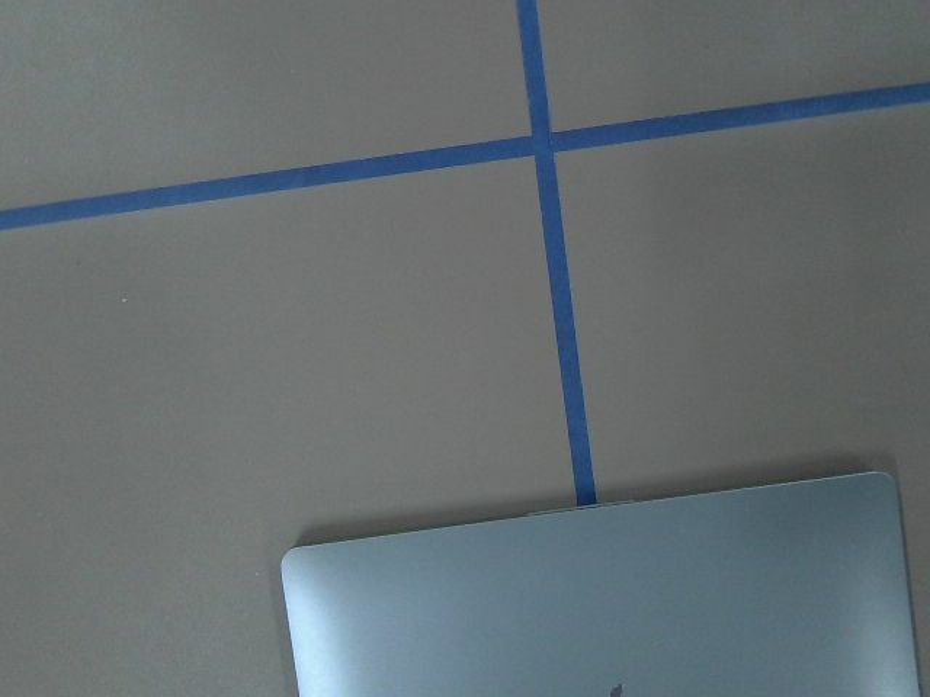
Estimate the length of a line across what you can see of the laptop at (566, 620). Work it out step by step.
True span ~ 30.4 cm
Edges: (294, 652), (907, 582)
Span in pixels = sqrt((907 - 294)**2 + (652 - 582)**2) = 617 px
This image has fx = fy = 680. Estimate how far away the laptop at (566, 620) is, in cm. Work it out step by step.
Depth = focal length * true span / span in pixels = 680 * 30.4 / 617 = 33.5 cm
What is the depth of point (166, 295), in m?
0.341
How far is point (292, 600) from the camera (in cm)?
33.5
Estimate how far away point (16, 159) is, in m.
0.342
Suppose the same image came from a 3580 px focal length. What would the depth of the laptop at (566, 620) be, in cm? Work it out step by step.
Depth = focal length * true span / span in pixels = 3580 * 30.4 / 617 = 176.4 cm
